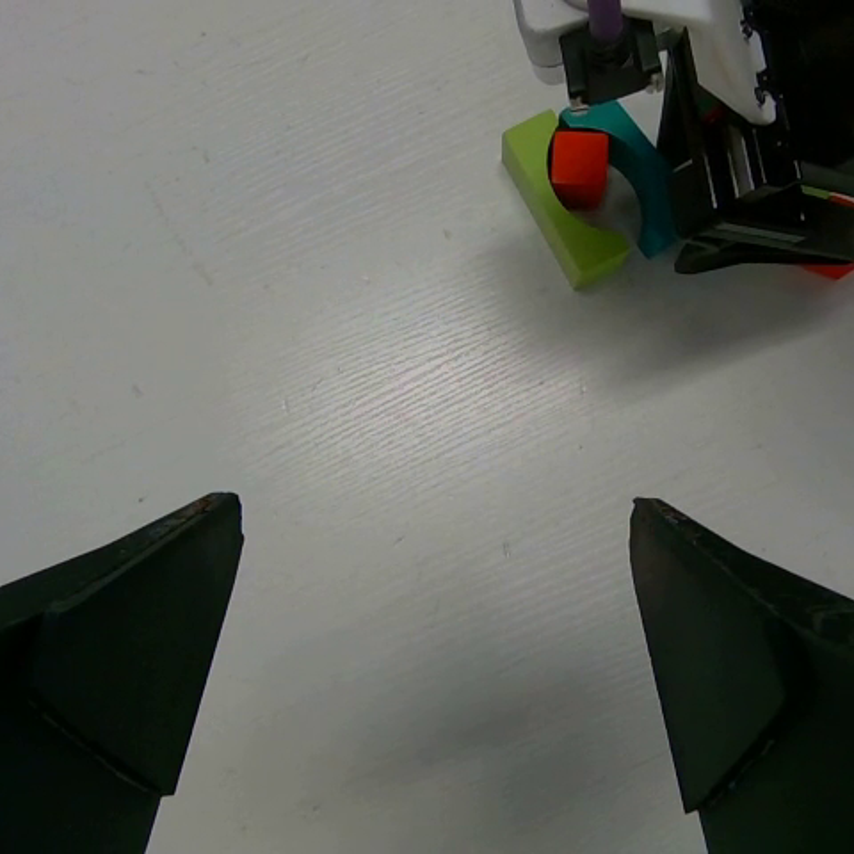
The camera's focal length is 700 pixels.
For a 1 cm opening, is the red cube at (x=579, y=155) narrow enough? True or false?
False

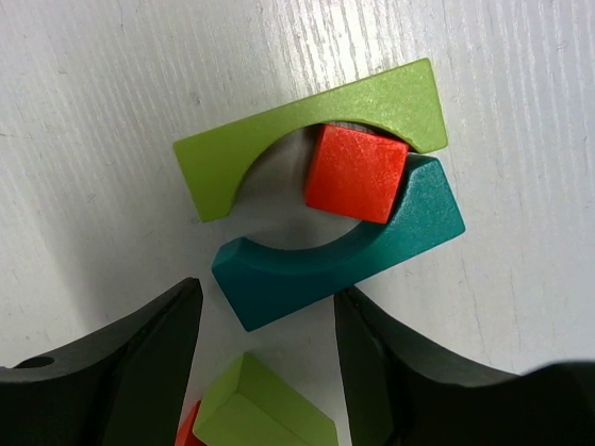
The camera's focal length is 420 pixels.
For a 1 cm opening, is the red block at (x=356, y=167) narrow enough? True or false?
False

